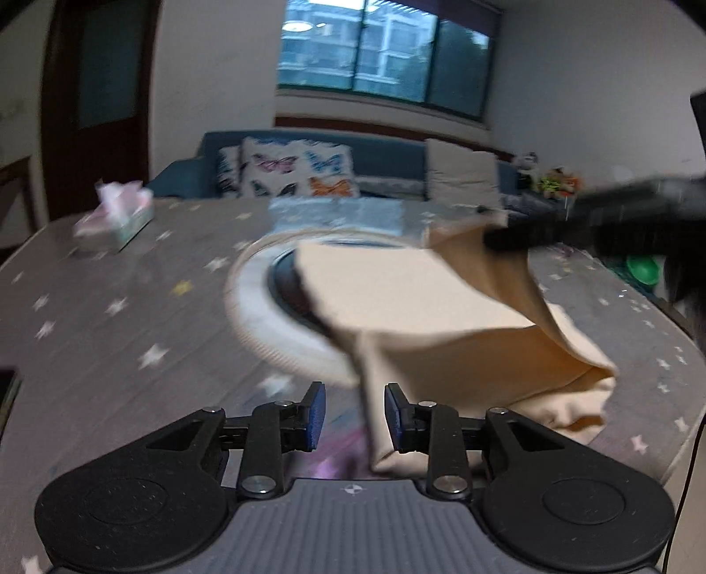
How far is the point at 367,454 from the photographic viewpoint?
194 mm

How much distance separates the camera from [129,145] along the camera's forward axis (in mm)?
1580

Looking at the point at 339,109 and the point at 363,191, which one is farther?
the point at 339,109

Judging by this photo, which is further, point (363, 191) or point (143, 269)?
point (363, 191)

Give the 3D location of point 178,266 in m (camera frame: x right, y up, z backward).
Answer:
(-0.217, 0.054, -0.359)

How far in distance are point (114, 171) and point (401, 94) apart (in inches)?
96.77

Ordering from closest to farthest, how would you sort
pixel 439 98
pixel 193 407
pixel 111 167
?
pixel 193 407
pixel 111 167
pixel 439 98

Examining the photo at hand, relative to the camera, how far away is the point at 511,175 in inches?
88.56

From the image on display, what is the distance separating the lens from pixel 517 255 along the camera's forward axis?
0.502 ft

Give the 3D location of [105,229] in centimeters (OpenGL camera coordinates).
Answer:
(-34.4, 11.1, -34.6)

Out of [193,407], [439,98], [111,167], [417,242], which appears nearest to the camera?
[193,407]

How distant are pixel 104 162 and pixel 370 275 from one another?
7.568 ft

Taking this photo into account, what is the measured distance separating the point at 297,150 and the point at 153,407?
5.478ft

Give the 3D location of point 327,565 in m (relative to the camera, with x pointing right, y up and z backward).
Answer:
(-0.004, -0.039, -0.039)

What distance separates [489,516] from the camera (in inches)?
1.89

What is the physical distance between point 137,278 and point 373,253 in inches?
12.16

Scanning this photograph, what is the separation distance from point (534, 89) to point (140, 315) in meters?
3.210

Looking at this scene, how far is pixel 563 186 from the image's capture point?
203.7cm

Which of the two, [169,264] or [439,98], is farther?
[439,98]

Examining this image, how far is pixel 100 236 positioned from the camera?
1.141 feet

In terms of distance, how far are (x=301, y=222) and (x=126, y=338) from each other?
343 mm

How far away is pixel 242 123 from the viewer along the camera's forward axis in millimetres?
1725

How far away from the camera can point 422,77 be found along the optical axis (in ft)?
8.037
